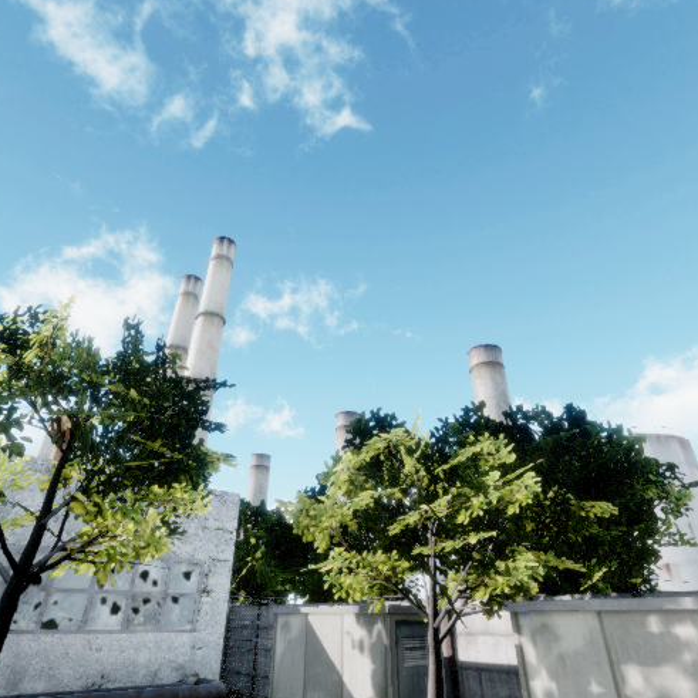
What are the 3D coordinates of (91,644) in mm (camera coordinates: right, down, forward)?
(-8514, 9805, 14897)

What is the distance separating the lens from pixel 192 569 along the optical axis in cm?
2110

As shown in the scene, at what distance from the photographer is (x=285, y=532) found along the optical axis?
23.6m

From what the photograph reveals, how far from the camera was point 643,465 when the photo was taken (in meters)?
14.2

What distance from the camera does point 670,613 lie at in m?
7.68

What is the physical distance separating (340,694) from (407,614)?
2775 millimetres

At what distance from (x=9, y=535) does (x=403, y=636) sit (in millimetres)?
12784

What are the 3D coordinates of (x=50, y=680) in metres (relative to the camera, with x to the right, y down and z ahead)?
(-9.23, 10.26, 13.90)

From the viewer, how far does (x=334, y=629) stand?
13.2 m

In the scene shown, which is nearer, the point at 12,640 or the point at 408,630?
the point at 408,630

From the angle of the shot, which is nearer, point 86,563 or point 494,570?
point 494,570

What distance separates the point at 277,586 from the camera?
2980 centimetres

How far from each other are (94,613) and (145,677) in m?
17.7

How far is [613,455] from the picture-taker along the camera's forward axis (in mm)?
13239

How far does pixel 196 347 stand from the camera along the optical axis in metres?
35.2

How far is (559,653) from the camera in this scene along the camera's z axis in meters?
8.69

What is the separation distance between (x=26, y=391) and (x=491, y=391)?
220ft

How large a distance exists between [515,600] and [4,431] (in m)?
11.2

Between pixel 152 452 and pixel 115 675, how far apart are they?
8.93 m

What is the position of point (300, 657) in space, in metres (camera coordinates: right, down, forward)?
(-1.49, 9.44, 13.83)

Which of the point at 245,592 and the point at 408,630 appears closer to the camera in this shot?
the point at 408,630

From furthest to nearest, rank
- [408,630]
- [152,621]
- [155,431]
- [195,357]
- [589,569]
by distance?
[195,357], [152,621], [589,569], [408,630], [155,431]

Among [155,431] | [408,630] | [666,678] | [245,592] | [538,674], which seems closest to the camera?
[666,678]
